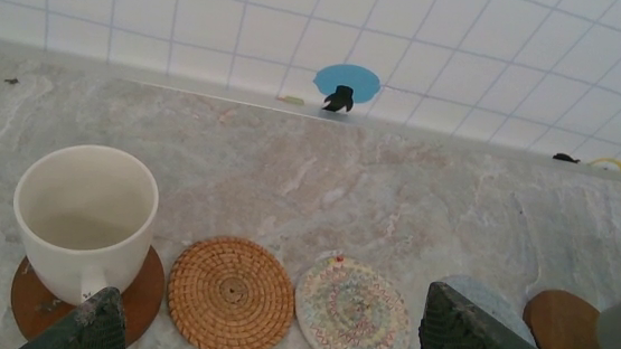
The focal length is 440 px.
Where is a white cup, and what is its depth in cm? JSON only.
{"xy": [85, 203], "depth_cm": 31.1}
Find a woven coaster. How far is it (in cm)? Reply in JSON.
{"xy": [229, 289], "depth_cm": 36.7}
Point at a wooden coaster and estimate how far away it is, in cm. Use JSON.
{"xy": [561, 318], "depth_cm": 43.0}
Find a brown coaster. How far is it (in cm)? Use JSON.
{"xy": [38, 309], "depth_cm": 31.0}
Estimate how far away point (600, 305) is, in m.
0.471
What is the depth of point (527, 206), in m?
0.556
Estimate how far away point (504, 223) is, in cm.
52.2
